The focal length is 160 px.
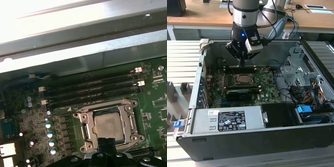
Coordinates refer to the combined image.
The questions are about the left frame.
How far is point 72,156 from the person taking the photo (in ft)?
0.367

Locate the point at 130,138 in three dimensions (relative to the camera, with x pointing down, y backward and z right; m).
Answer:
(0.084, -0.232, 0.072)

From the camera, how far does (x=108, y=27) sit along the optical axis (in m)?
0.098

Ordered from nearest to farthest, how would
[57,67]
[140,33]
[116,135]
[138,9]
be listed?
[140,33], [57,67], [116,135], [138,9]

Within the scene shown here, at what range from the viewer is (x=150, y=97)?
237 mm

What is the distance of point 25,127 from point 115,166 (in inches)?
7.62

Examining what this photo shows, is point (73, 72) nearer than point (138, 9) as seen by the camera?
Yes

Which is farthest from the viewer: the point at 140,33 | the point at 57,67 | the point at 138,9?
the point at 138,9

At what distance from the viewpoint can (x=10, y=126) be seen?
9.92 inches

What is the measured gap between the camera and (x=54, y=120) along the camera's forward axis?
0.251 meters

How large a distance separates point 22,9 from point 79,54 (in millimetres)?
247

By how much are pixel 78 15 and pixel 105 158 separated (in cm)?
24.4

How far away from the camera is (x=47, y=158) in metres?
0.250

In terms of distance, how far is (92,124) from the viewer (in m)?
0.237

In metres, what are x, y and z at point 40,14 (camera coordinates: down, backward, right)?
(-0.125, -0.287, -0.078)

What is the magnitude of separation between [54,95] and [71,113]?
0.039m

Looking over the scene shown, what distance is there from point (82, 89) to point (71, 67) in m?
0.051

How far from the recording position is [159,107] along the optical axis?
235 millimetres

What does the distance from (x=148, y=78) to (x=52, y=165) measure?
19.3 centimetres

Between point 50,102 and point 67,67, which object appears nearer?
point 67,67

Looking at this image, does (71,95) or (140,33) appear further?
(71,95)

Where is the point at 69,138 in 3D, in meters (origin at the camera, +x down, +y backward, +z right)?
(0.085, -0.241, -0.022)

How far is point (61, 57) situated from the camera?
0.101 meters
